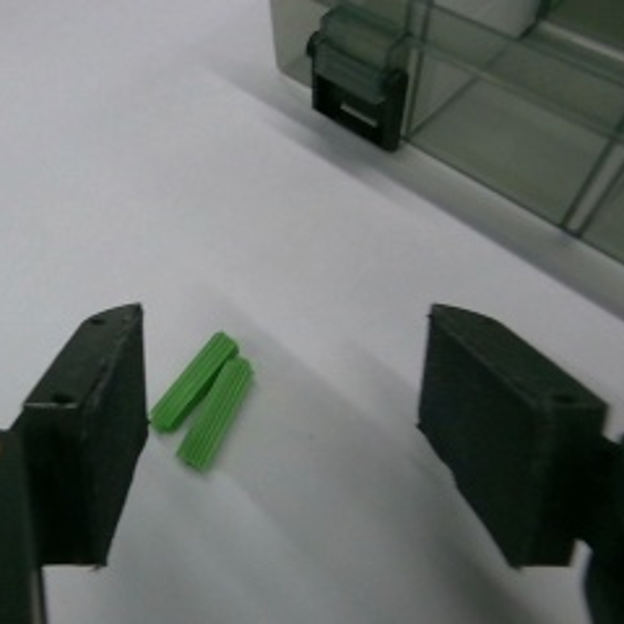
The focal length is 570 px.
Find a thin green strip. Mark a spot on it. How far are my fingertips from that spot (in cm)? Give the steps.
Where the fingertips would meet: at (280, 344), depth ≈ 11.2 cm
Thin green strip: at (219, 352), depth ≈ 12.6 cm
Ahead = object depth - fingertip depth = 12.6 - 11.2 = 1.4 cm
Right of the fingertips ≈ -1.2 cm
Down from the fingertips ≈ 0.3 cm
Distance = sqrt(ahead^2 + right^2 + down^2) = sqrt(1.4^2 + (-1.2)^2 + 0.3^2) = 1.9 cm
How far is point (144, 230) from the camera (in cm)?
15.1
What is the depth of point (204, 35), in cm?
18.8
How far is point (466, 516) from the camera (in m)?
0.106
